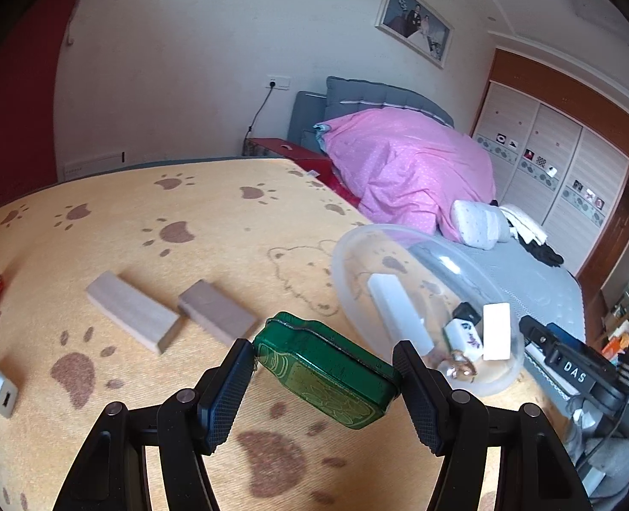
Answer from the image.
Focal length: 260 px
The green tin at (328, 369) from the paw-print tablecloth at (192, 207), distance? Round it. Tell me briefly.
Roughly 28 cm in a straight line.
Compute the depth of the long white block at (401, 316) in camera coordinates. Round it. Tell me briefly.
Approximately 22 cm.
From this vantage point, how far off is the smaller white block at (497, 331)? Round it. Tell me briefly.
Close to 22 cm.
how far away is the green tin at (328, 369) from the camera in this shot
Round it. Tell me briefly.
It's roughly 10 cm from the lens.
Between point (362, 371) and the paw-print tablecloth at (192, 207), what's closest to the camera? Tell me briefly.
Going with point (362, 371).
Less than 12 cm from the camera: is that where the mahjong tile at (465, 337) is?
nope
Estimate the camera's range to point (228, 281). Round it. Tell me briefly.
Looks like 22 cm.
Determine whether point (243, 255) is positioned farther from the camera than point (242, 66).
nope
